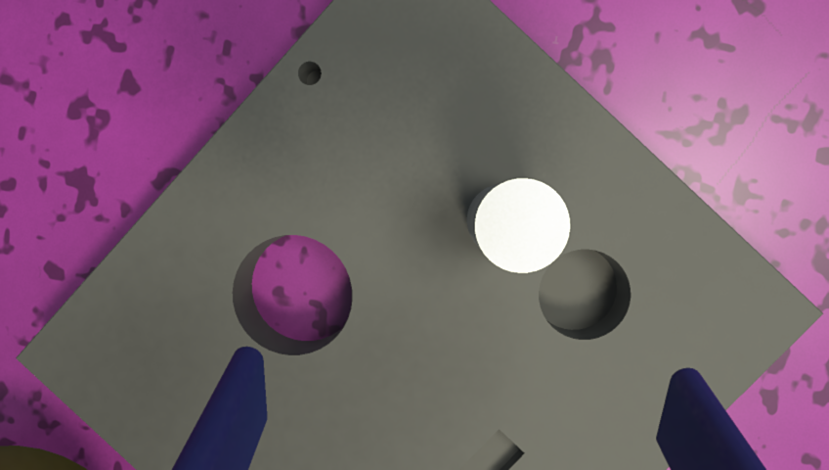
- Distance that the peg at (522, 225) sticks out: 4.7 centimeters
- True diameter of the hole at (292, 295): 4.2 centimeters
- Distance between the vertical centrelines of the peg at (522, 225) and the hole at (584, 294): 3.8 centimeters
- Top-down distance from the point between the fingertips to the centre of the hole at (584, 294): 4.5 centimeters
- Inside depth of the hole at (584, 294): 1.6 centimeters
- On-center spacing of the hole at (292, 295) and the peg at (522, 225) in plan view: 7.7 centimeters
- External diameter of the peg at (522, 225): 2.5 centimeters
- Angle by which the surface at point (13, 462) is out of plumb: 0°
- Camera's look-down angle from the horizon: 86°
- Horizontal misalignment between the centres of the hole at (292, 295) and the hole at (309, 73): 7.6 centimeters
